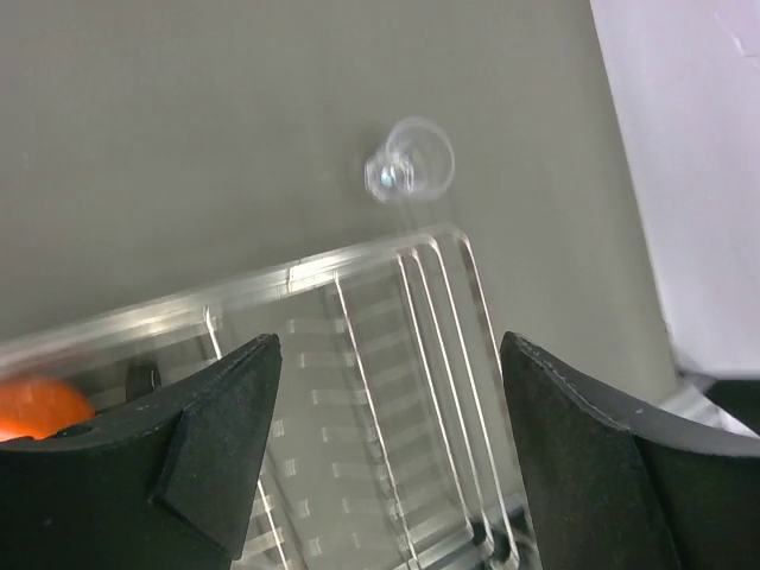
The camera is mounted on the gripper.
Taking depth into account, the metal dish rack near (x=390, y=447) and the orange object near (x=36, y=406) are 28.0 centimetres apart.
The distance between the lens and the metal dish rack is 43.8 centimetres.
